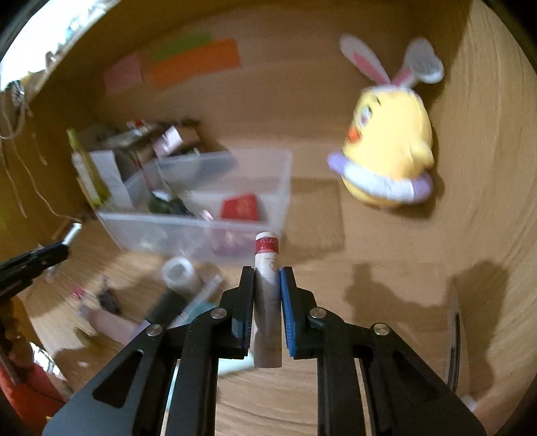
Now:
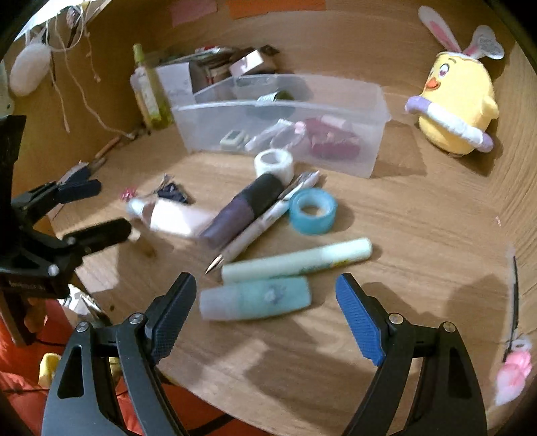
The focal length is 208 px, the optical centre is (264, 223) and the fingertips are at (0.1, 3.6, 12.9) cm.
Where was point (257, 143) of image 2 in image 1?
[170, 245]
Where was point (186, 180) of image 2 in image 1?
[119, 283]
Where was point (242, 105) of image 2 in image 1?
[146, 220]
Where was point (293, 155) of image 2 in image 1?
[197, 260]
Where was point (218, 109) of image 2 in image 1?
[131, 221]
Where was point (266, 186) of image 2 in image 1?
[169, 306]
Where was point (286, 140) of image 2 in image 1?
[190, 246]
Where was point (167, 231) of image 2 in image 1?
[108, 336]
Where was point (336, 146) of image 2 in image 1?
[236, 246]
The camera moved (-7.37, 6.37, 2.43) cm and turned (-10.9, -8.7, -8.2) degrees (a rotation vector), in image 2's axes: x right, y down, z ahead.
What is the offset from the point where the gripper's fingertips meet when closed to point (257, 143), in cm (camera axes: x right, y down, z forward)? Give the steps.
In image 1: (170, 245)
Lens distortion: too large to triangulate
Depth ≈ 23.2 cm
Right of the camera ≈ -0.9 cm
Down from the camera ≈ -9.5 cm
Offset = (right, down, depth) - fingertips = (-0.9, -9.5, 23.2) - (0.1, 3.6, 12.9) = (-1.0, -13.1, 10.3) cm
Is that point where the fingertips would close? no
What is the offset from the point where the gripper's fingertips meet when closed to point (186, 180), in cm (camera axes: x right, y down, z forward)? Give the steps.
In image 1: (119, 283)
Lens distortion: too large to triangulate
Depth ≈ 24.5 cm
Right of the camera ≈ -9.8 cm
Down from the camera ≈ -5.5 cm
Offset = (right, down, depth) - fingertips = (-9.8, -5.5, 24.5) - (0.1, 3.6, 12.9) = (-9.9, -9.1, 11.6) cm
Is that point where the fingertips would close? no
